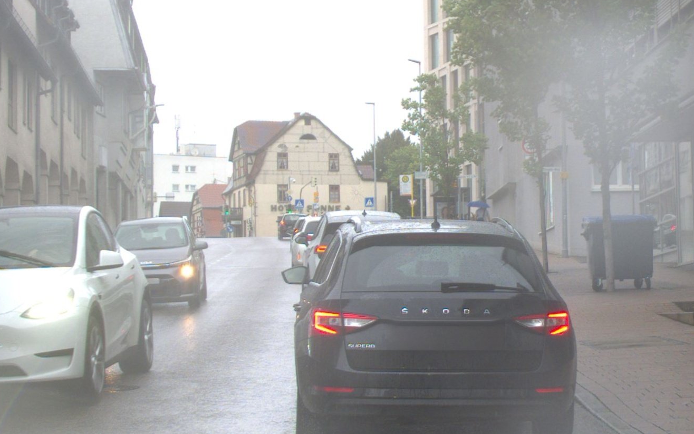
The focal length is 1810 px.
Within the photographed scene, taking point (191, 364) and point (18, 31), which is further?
point (18, 31)

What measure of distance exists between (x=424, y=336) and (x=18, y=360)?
4.68 metres

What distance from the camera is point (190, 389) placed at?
14646mm

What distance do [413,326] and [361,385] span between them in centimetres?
45

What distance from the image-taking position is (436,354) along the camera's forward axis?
34.1ft

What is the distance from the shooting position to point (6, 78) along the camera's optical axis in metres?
45.8

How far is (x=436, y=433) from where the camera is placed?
1050cm

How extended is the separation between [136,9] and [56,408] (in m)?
61.5

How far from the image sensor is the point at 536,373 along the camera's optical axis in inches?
411

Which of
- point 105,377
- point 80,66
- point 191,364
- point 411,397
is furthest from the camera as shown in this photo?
point 80,66

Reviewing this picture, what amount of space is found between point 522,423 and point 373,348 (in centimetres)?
99

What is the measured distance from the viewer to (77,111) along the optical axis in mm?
63059

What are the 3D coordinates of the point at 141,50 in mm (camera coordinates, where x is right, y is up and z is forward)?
(-8417, 6762, 74262)

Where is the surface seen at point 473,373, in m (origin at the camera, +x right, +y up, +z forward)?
(0.73, -0.90, 10.45)

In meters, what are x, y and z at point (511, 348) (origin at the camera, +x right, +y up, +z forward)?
(0.94, -0.74, 10.31)

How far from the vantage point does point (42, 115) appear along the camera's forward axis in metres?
53.5

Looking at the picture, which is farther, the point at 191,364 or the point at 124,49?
the point at 124,49

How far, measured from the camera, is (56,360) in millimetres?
14068

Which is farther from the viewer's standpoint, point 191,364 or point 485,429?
point 191,364

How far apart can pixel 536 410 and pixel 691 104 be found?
22.2 metres

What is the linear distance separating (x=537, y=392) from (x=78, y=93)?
54.1m

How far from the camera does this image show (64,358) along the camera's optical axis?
14.1 m

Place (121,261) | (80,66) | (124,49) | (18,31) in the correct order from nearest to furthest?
(121,261)
(18,31)
(80,66)
(124,49)
